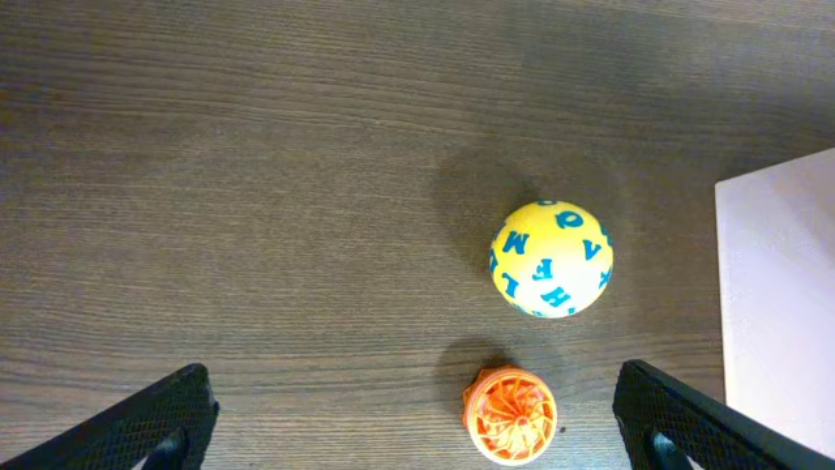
Q: Which of left or right would make the claim 'the yellow ball isn't on the gripper's ___' a lie, judging by the camera view?
A) left
B) right
A: B)
Q: Taking leftward in the camera view as positive, is the sideways position of the yellow ball minus that of the gripper negative or positive?
A) negative
B) positive
A: A)
Q: Ranked by vertical place in the image, with rank 1 nearest the top edge, which of the toy or the yellow ball has the lower-numbered rank?
A) the yellow ball
B) the toy
A: A)
